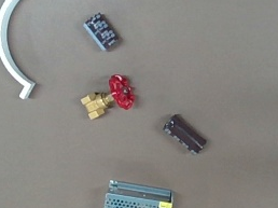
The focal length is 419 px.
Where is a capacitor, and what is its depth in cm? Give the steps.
Pixel: (186, 135)
Edge pixels: (168, 120), (203, 148)
Size in the image = √((203 − 168)² + (148 − 120)²) = 45 px
Real size ≈ 6.4 cm
Distance = focal length × real size ÷ size in the image = 419 × 6.4 ÷ 45 = 59.6 cm
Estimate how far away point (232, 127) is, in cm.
62.6
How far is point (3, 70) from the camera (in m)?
0.624
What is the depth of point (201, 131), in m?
0.629
